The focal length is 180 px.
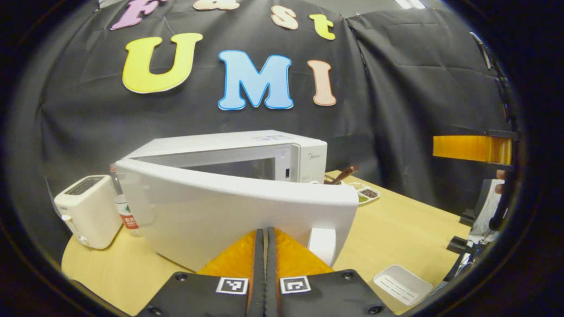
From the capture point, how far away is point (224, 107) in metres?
0.683

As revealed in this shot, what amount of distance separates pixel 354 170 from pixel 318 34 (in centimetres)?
106.4

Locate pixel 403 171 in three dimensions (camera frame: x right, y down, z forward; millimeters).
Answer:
(773, 101, 898)

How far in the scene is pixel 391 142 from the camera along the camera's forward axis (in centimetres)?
94.0

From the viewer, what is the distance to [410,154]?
2.943 ft

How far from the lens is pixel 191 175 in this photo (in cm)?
16.7

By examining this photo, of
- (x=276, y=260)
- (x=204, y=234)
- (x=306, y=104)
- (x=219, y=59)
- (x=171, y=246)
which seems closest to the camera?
(x=276, y=260)

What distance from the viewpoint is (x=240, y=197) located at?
147 mm

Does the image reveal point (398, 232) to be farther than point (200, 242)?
Yes

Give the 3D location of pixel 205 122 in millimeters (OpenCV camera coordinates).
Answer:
(-315, -168, 652)

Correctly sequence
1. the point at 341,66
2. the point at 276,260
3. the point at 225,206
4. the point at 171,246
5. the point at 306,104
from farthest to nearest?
the point at 341,66 > the point at 306,104 > the point at 171,246 > the point at 225,206 > the point at 276,260

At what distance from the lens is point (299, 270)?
0.084 m

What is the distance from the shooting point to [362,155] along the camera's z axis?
3.543ft

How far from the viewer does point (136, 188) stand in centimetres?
17.6

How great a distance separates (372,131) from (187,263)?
1.257 meters

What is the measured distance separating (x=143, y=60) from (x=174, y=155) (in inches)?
23.89

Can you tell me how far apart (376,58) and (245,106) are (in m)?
1.058

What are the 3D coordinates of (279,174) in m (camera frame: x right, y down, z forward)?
(-0.006, 0.043, 0.398)

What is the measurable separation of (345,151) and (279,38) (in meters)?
0.864

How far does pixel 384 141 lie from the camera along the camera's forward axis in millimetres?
1005

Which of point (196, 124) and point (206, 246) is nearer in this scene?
point (206, 246)

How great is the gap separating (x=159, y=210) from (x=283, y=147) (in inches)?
11.13

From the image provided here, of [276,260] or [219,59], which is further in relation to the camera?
[219,59]
